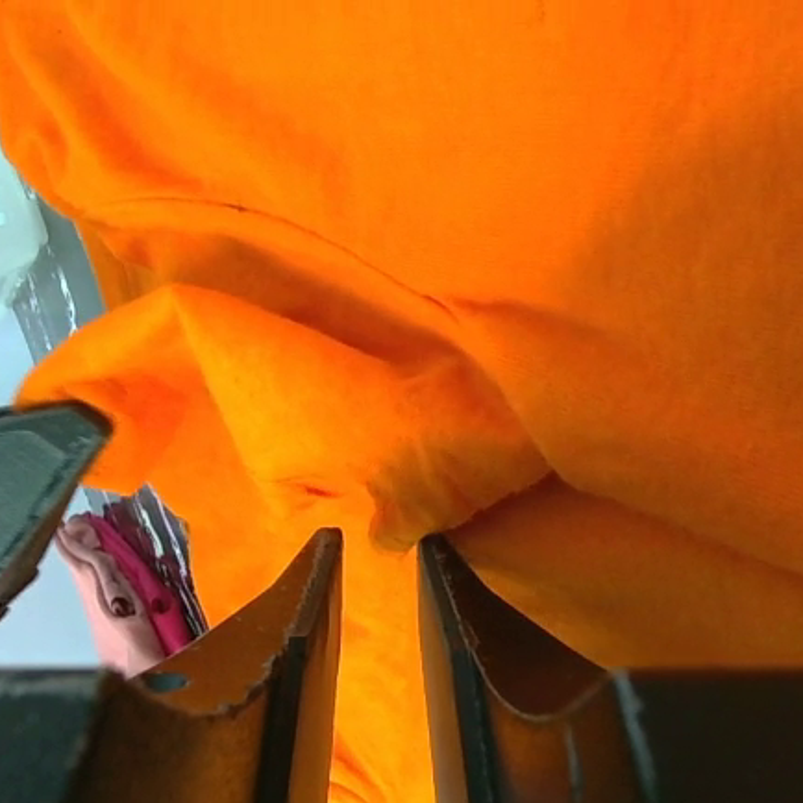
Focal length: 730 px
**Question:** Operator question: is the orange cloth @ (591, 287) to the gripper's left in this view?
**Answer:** no

